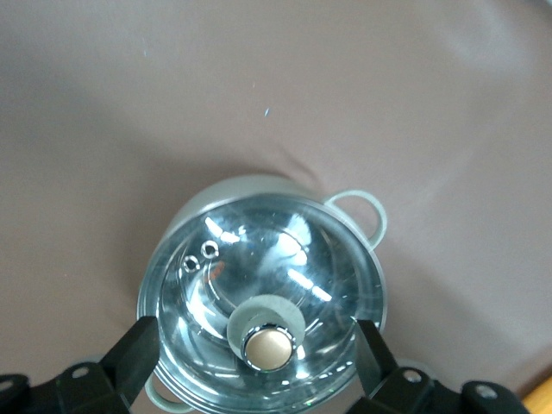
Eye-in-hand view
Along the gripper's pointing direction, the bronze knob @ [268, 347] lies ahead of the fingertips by 3.8 inches.
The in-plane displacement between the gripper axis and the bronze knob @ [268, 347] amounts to 0.1 inches right and 2.1 inches down.
